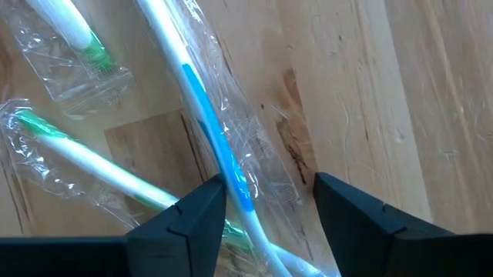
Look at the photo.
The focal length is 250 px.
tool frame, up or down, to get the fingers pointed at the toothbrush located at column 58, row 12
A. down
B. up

B

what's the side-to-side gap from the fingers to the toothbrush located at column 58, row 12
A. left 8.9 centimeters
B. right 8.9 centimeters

A

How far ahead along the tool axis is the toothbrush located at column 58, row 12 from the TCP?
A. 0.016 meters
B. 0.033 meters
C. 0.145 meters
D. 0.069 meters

A

